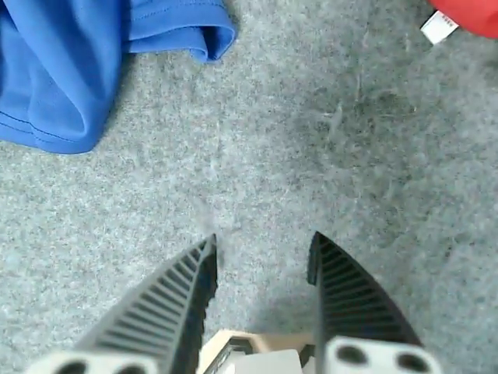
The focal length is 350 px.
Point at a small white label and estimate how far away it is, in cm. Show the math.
Position in the image: (440, 26)
Opposite edges: (429, 18), (447, 36)
Size in pixels = √((447 − 429)² + (36 − 18)²) = 25 px
Actual size ≈ 1.5 cm
Depth = focal length × actual size / size in pixels = 350 × 1.5 / 25 = 21.0 cm
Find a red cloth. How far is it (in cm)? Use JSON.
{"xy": [476, 15], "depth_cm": 17.3}
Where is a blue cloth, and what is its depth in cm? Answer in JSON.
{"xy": [63, 47], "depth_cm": 17.2}
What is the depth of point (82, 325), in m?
0.242
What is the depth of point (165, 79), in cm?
21.4
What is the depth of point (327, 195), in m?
0.225
